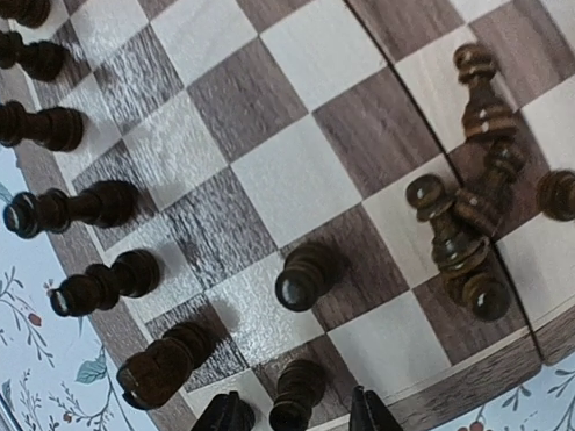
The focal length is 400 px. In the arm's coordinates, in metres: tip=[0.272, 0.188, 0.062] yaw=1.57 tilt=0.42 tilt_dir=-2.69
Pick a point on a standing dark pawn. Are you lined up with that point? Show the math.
Standing dark pawn: pixel (299, 389)
Where the gripper would land: (304, 380)
Offset right in the picture ~ -0.001 m
Offset up in the picture ~ -0.003 m
Picture right, in the arm's axes = (cos(yaw), sin(yaw)) = (cos(1.57), sin(1.57)) = (0.001, 1.000)
Picture up, in the arm's axes = (-sin(yaw), cos(yaw)) = (-1.000, 0.001)
Move = offset right * picture right + offset up * picture up = -0.001 * (0.001, 1.000) + (-0.003) * (-1.000, 0.001) = (0.003, -0.001) m
Goal = tip + move = (0.272, 0.188) + (0.003, -0.001) = (0.275, 0.187) m
Length of the move = sqrt(0.003**2 + (-0.001)**2) = 0.003 m
Lined up (within 0.02 m)? 0.003 < 0.02, so yes
